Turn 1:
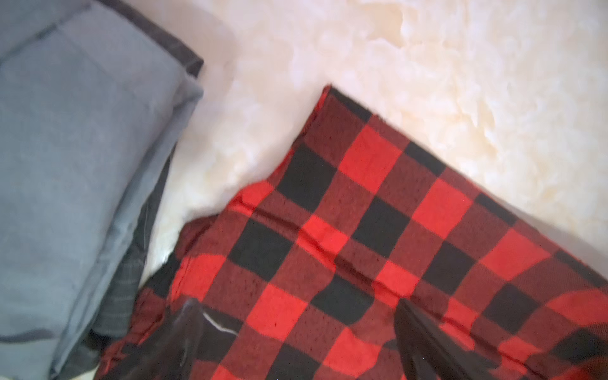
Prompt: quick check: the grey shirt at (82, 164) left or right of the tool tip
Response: Left.

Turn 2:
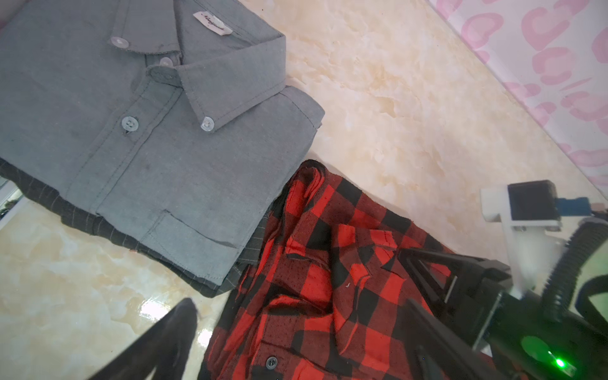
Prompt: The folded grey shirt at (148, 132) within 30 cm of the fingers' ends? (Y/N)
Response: Y.

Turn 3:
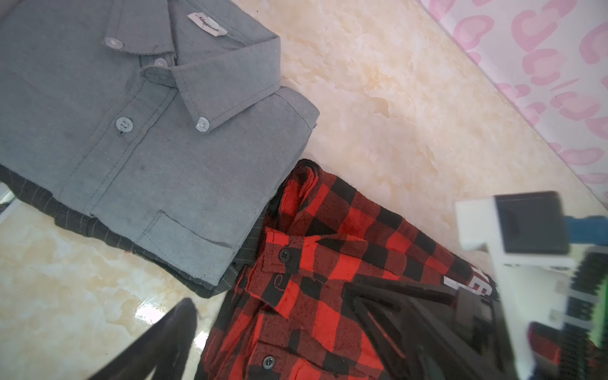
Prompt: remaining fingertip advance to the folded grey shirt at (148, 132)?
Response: 12.8 cm.

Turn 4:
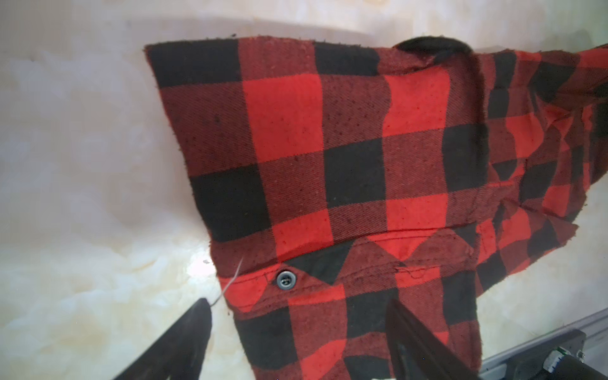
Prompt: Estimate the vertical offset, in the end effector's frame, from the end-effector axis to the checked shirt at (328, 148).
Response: 5.2 cm up.

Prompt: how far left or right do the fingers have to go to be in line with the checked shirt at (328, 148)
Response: 2.0 cm to the right.

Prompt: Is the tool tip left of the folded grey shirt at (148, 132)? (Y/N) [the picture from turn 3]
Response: N.

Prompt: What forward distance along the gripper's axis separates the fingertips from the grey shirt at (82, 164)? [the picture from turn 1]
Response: 3.4 cm.

